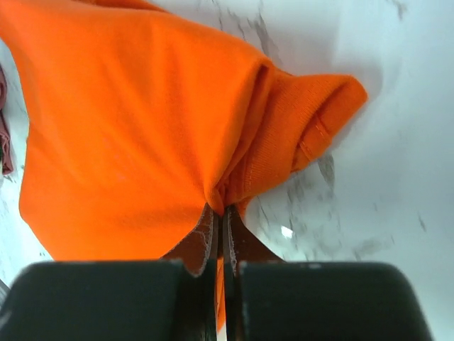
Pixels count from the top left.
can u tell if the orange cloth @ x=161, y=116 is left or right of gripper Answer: Left.
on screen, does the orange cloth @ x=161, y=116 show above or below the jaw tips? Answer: Above.
